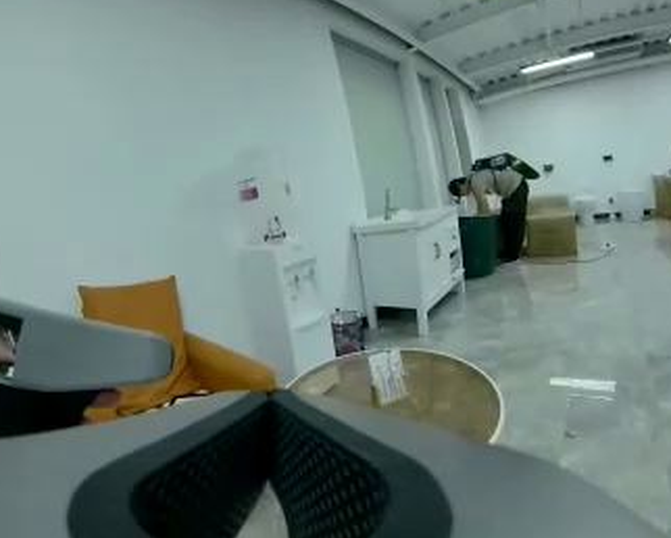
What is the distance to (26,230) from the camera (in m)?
0.796

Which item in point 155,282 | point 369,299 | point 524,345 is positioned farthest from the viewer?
point 369,299

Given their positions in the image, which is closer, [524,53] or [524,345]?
[524,345]

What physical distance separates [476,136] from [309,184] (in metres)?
4.212

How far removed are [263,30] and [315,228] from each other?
1362mm

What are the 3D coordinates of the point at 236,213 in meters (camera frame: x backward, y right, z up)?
(-1.527, -0.501, 0.280)

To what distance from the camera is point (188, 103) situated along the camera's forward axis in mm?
1301

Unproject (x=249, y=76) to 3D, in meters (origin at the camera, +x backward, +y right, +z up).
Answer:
(-1.583, -0.474, 1.129)

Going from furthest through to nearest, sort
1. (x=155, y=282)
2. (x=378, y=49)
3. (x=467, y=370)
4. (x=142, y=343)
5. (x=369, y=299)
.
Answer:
(x=378, y=49), (x=369, y=299), (x=155, y=282), (x=467, y=370), (x=142, y=343)

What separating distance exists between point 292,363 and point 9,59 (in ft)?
5.995

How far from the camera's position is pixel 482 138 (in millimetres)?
5067

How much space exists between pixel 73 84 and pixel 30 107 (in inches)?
8.43

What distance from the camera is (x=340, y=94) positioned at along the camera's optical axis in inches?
89.86

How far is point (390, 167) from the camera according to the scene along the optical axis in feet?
10.317

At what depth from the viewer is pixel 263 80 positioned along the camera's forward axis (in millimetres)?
1663

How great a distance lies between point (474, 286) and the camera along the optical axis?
2.941 metres

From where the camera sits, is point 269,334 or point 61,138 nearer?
point 61,138

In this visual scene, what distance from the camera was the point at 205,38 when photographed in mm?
1346

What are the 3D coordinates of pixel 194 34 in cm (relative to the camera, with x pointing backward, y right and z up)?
(-129.7, -71.2, 126.1)

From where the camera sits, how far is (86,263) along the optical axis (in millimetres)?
978

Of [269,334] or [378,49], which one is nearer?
[269,334]

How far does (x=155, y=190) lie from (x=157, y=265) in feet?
1.103

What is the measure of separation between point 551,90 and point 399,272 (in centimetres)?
471.0
